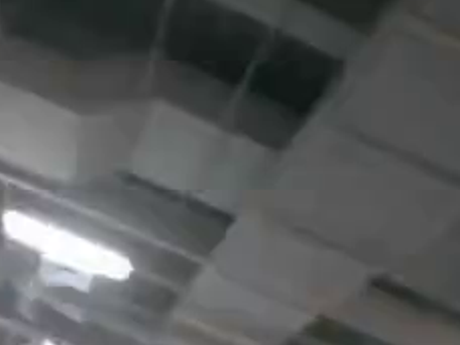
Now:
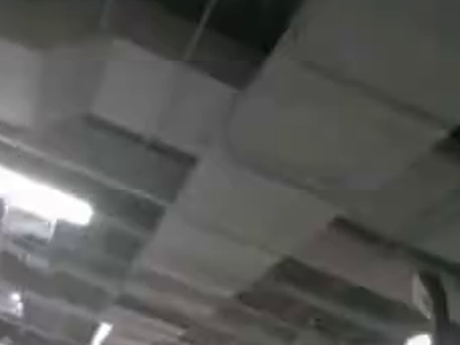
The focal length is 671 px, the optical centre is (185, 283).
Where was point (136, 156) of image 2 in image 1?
[173, 212]
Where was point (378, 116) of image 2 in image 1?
[415, 180]
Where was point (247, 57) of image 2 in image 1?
[284, 121]
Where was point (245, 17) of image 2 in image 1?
[283, 81]
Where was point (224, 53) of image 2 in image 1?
[262, 117]
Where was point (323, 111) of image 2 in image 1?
[360, 175]
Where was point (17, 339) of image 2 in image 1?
out of view
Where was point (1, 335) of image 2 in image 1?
out of view
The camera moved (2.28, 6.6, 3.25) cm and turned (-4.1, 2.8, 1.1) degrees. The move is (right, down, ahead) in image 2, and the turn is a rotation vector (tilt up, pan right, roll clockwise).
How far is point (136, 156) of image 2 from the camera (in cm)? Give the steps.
Same point in image 1: (173, 212)
Lens distortion: small
Without the rotation = (173, 212) rotated by (4.1, -2.8, -1.1) degrees = (138, 163)
Shift in y = 163 - 156 = 7 px, too small to triangulate
Estimated depth ≈ 611.4 cm
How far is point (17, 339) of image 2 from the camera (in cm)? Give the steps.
Same point in image 1: out of view, so can't triangulate
Estimated depth ≈ 960.3 cm
